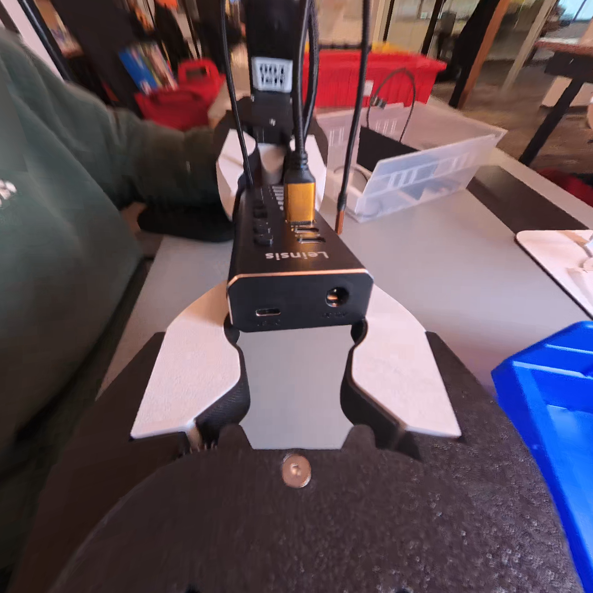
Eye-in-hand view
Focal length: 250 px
Could you estimate how far pixel (281, 492) is from the camera (millimeters)? Tell me briefly.
=> Approximately 47 millimeters.
Of pixel (537, 34) and pixel (462, 170), is the latter farther from the camera?
=> no
Give an estimate of the distance between pixel (281, 492) and pixel (307, 248). [millimeters] Answer in a sentence.
=> I'd say 78 millimeters.
i need the depth for pixel (243, 533)
[millimeters] Tell me briefly.
=> Approximately 42 millimeters.
In this picture, how far from the camera is pixel (307, 248) (millimeters)? Tell me briefly.
=> Roughly 100 millimeters from the viewpoint.
From this vantage point, how far off is pixel (433, 273) (millimeters)? Tell me briefly.
=> About 339 millimeters from the camera.
